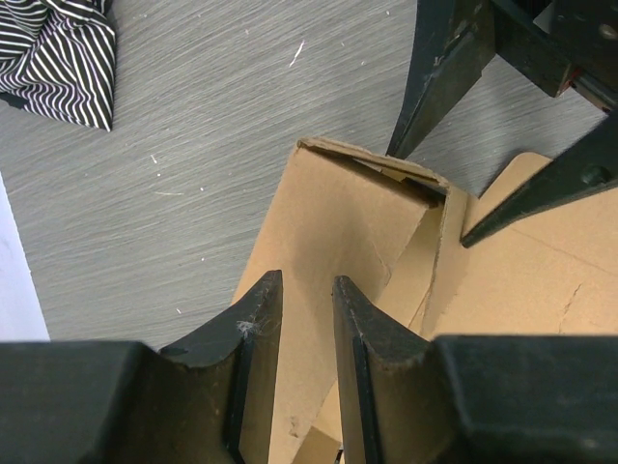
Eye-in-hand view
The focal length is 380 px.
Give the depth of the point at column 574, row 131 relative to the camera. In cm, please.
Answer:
27 cm
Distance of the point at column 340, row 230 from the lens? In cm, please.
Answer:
15 cm
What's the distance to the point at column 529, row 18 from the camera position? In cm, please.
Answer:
15 cm
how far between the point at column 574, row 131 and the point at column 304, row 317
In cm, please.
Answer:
25 cm
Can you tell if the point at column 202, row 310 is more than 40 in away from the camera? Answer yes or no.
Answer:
no
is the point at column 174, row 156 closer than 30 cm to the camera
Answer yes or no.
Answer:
no
